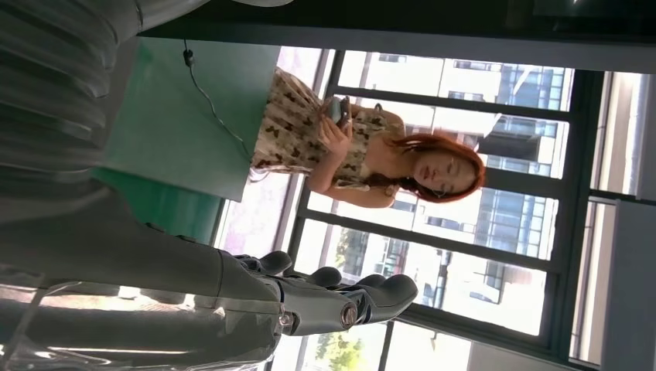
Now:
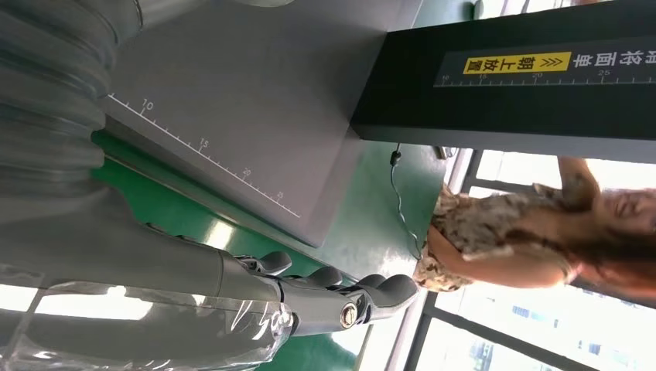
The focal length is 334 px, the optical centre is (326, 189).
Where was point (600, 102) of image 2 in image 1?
out of view
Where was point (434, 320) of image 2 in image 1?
[308, 221]
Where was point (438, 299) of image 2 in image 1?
[310, 202]
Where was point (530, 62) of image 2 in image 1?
out of view
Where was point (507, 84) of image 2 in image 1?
out of view
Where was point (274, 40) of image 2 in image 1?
out of view
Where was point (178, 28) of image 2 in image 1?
out of view
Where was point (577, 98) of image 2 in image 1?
out of view
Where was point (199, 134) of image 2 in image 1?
out of view
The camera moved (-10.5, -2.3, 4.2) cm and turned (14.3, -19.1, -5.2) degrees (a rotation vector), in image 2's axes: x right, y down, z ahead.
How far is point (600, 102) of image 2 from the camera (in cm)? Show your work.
Same point in image 1: out of view, so can't triangulate
Depth by eye ~ 26.4 cm
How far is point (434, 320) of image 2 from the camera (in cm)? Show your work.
Same point in image 1: (308, 221)
Lens distortion: small
Without the rotation = (308, 221) rotated by (-14.3, 19.1, 5.2) degrees = (417, 316)
Shift in x = 417 - 434 = -17 px
Pixels from centre = 417 - 326 = 91 px
Depth = (focal length * move right - pixels from centre * move ahead) / shift = (334 * (-10.5) - 91 * 4.2) / (-17) = (-3507 - 382.2) / (-17) = -3889.2 / (-17) = 228.8 cm
